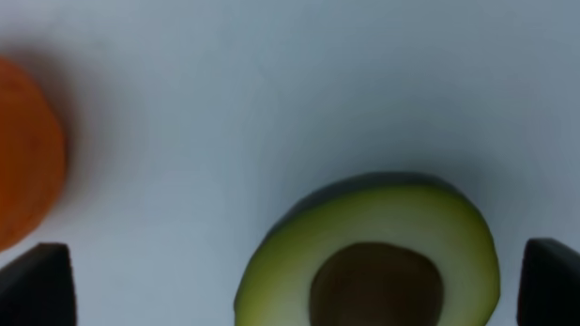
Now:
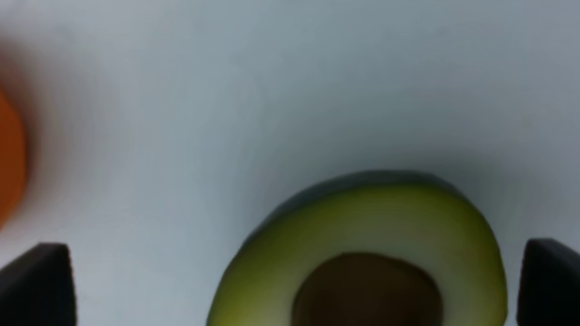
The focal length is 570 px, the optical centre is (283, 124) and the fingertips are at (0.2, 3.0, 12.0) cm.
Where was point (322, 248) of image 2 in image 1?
[337, 241]
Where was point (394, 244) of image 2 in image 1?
[401, 236]
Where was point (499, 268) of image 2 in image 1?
[493, 256]
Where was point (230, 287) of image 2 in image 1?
[255, 272]
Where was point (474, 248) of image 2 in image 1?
[472, 241]
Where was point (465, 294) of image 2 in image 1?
[462, 279]
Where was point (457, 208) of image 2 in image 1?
[457, 207]
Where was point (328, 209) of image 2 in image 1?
[342, 207]
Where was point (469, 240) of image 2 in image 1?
[468, 234]
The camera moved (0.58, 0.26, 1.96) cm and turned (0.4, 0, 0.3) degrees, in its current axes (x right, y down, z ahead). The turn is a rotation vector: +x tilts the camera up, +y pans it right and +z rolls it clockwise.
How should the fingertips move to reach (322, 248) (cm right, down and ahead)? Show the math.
Match in image 1: (337, 241)
Lens distortion: small
With the camera's turn undone = (337, 241) rotated by (-0.4, 0, -0.3) degrees = (338, 245)
Disparity in x = 338 - 322 = 16 px
Pixels from centre = 338 - 283 = 55 px
Depth = (focal length * move right - pixels from centre * move ahead) / disparity = (570 * 0.58 - 55 * 1.96) / 16 = (330.6 - 107.8) / 16 = 222.8 / 16 = 13.9 cm
Right of the camera = (x - centre x) * depth / focal length = (322 - 283) * 13.9 / 570 = 1.0 cm
Down from the camera = (y - centre y) * depth / focal length = (248 - 124) * 13.9 / 570 = 3.0 cm
Offset = (right, down, depth) - fingertips = (1.0, 3.0, 13.9) - (0.2, 3.0, 12.0) = (0.8, 0.0, 1.9) cm
Would the fingertips close on that exact spot? no
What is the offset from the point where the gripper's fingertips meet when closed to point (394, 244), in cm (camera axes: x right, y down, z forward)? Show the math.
Match in image 1: (401, 236)
Lens distortion: small
With the camera's turn undone = (401, 236) rotated by (-0.4, 0, -0.3) degrees = (402, 240)
Disparity in x = 402 - 394 = 8 px, too small to triangulate
Depth: about 14.1 cm
Right of the camera = (x - centre x) * depth / focal length = (394 - 283) * 14.1 / 570 = 2.7 cm
Down from the camera = (y - centre y) * depth / focal length = (244 - 124) * 14.1 / 570 = 3.0 cm
Offset = (right, down, depth) - fingertips = (2.7, 3.0, 14.1) - (0.2, 3.0, 12.0) = (2.5, 0.0, 2.1) cm
Would the fingertips close on that exact spot? no
